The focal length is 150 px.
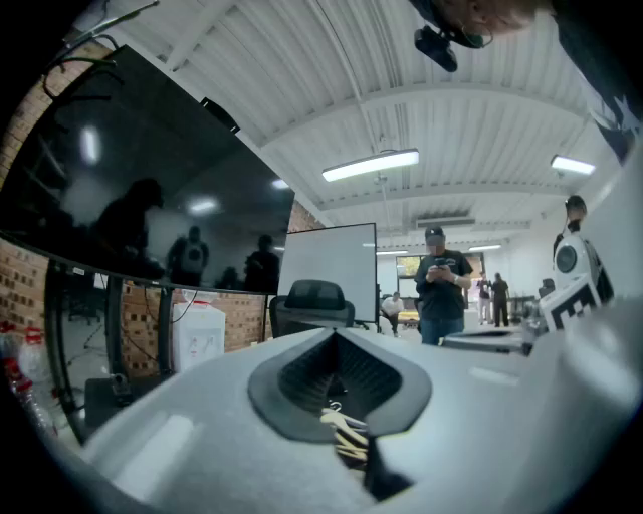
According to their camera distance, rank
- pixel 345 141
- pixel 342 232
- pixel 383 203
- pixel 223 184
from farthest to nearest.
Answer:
1. pixel 383 203
2. pixel 345 141
3. pixel 342 232
4. pixel 223 184

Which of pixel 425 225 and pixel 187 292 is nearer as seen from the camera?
pixel 187 292

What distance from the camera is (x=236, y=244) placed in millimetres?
576

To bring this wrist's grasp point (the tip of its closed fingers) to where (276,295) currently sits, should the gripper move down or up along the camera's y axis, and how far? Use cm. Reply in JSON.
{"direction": "down", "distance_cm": 17.0}

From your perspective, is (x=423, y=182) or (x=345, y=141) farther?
(x=423, y=182)

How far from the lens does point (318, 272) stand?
1356mm

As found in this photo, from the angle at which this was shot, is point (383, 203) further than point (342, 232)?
Yes

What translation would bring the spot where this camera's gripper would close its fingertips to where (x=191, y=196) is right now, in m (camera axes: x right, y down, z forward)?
(-0.465, -0.258, 0.284)

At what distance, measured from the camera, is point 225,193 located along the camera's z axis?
1.690ft

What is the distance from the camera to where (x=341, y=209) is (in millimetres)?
2868

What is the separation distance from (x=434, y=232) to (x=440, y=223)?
2.222 meters

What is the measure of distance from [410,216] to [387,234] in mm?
795

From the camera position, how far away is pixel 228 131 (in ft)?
1.572

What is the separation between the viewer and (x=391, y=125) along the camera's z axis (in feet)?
4.145

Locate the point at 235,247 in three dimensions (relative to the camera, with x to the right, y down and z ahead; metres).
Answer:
(-0.373, -0.037, 0.571)

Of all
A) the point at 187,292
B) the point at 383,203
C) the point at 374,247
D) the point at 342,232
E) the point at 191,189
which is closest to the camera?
the point at 191,189

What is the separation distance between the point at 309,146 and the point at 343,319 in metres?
1.950

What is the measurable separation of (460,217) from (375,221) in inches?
73.24

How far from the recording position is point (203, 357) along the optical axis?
63.3 cm

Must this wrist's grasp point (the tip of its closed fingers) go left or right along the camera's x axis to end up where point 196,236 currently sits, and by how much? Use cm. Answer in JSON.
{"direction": "left", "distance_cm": 44.9}

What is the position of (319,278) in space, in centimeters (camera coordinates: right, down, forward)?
(-5.2, 20.0, 133.7)

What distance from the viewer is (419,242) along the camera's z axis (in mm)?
4401

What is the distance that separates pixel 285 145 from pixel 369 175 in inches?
49.83

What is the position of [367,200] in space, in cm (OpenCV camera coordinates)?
(73.2, -99.5, 253.1)

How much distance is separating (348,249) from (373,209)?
1.942 meters

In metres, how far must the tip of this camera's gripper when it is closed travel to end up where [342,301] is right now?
0.751

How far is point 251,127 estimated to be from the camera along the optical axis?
136.0 centimetres
